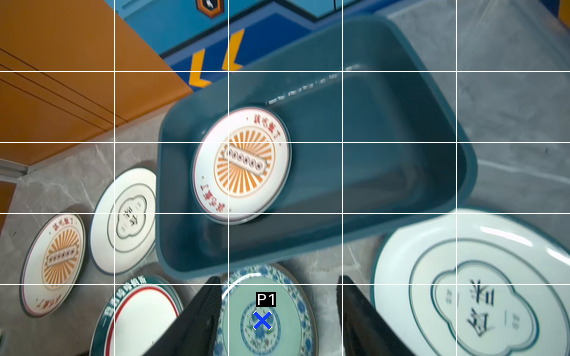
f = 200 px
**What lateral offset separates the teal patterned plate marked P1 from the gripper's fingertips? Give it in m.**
Left by 0.018m

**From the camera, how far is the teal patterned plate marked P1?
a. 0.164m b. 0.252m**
b

